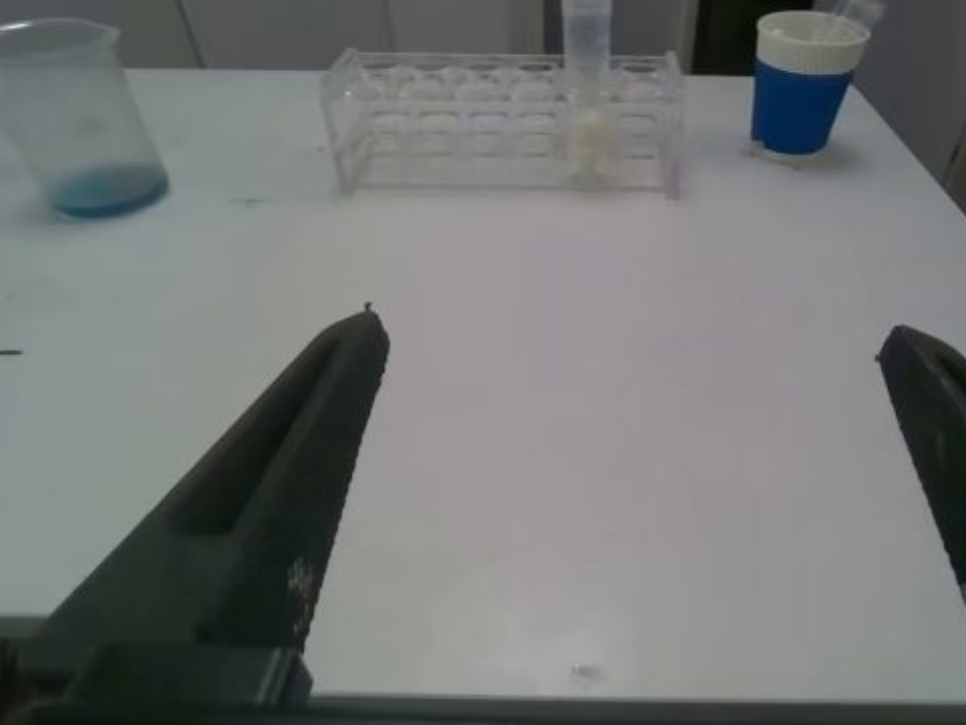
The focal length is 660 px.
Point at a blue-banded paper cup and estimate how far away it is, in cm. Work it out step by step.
Location: (810, 41)
Edge pixels: (756, 83), (846, 90)
Apparent span = √((846 - 756)² + (90 - 83)²) = 90 px
Actual span ≈ 6.3 cm
Distance from the camera = focal length × actual span / apparent span = 660 × 6.3 / 90 = 46.2 cm
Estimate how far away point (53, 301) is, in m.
0.365
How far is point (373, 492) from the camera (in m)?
0.271
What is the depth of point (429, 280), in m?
0.381
